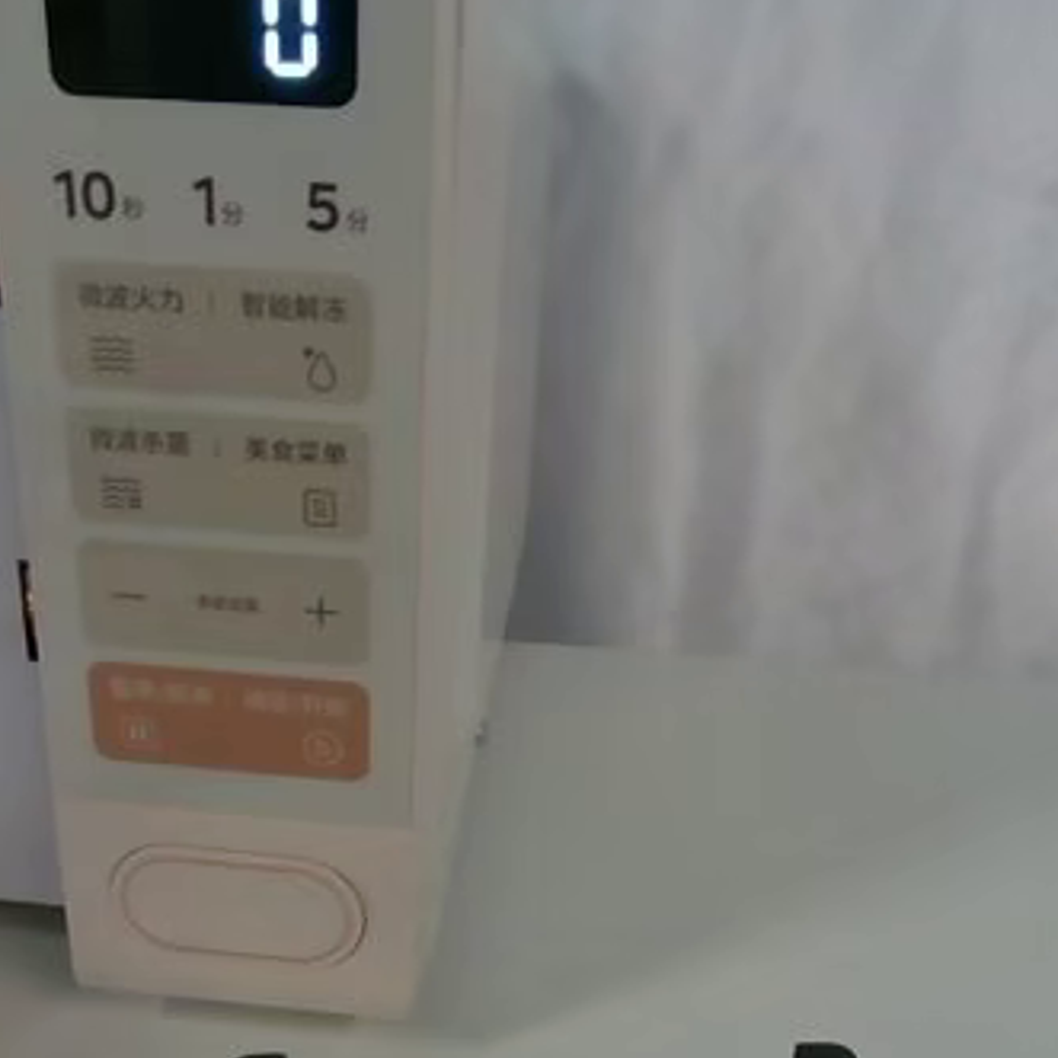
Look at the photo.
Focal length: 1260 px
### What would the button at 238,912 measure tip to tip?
~0.058m

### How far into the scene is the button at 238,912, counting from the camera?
~0.280m

